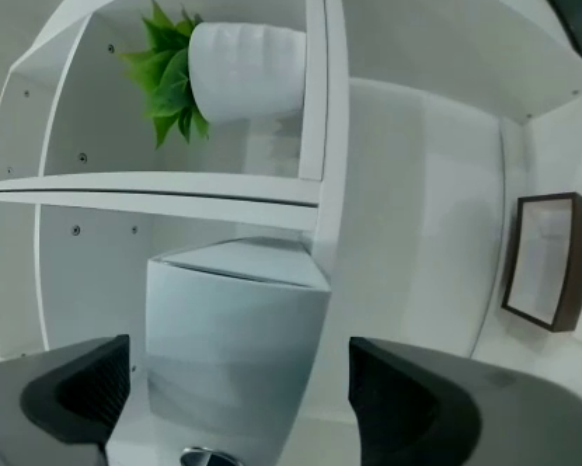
I'm trying to figure out if the point at <122, 280> or the point at <306, 226> is closer to the camera. Which? The point at <306, 226>.
From this vantage point, how far off is the point at <377, 211>, in m? Roughly is fine. 0.39 metres.
What's the depth to the point at <400, 303>, in m? Roughly is fine. 0.39 metres.
How far is the point at <52, 288> from where the picture was taken, in m? Roughly is fine. 0.16 metres.
Are the camera and the point at <240, 79> more than 0.12 metres apart? Return a boolean. True
How far does the camera sit from the point at <403, 312>, in m? Roughly is fine. 0.39 metres.
